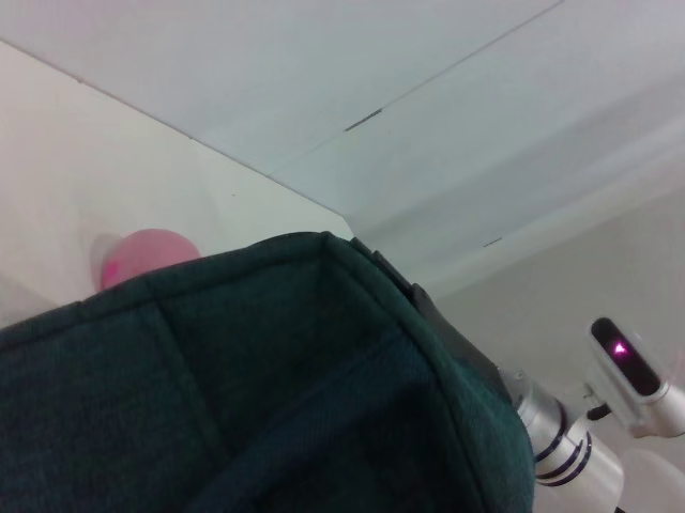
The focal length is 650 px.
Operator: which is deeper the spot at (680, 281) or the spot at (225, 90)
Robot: the spot at (680, 281)
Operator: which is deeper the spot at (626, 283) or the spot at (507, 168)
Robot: the spot at (626, 283)
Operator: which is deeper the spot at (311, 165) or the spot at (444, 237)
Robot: the spot at (444, 237)
